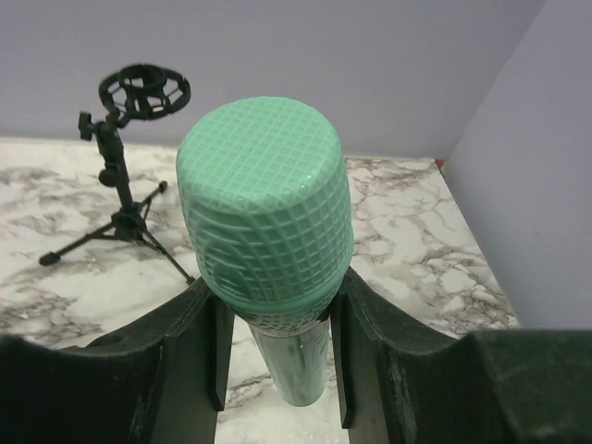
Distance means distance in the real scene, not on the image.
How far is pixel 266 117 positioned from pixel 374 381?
0.06 meters

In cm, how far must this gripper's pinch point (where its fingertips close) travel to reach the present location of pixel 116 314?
36.2

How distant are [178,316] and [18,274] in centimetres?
47.2

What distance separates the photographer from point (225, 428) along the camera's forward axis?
0.37 meters

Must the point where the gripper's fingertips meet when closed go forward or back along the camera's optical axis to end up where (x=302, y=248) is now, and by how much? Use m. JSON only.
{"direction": "back", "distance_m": 0.067}

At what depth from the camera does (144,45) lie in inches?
19.90

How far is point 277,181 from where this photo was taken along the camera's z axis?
0.07 meters

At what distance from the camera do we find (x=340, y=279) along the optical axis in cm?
10.7

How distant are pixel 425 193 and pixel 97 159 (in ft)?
1.86

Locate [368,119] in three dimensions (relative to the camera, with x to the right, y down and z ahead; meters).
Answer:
(0.126, -0.187, 0.652)

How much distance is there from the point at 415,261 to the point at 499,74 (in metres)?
0.35

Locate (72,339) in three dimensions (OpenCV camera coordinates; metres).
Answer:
(-0.254, 0.129, 0.404)

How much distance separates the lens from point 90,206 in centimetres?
52.2

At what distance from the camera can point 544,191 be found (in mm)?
524

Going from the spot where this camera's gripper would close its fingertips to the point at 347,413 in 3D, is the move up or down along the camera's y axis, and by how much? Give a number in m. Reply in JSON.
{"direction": "down", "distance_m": 0.037}

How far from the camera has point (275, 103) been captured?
8.8 centimetres

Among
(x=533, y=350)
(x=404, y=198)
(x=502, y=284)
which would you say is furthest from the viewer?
(x=404, y=198)

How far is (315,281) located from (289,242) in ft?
0.06

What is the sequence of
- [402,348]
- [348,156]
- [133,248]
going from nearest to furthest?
[402,348]
[133,248]
[348,156]

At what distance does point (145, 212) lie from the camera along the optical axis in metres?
0.51

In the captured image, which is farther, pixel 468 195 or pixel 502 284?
pixel 468 195

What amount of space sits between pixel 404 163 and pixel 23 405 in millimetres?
731

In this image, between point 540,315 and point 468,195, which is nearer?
point 540,315

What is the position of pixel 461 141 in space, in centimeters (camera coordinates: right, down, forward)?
(32.0, -16.3, 71.1)

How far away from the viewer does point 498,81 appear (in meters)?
0.61

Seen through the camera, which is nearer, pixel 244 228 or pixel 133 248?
pixel 244 228

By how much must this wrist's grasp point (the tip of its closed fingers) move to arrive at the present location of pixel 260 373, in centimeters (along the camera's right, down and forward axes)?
(-3.8, 15.2, 26.7)
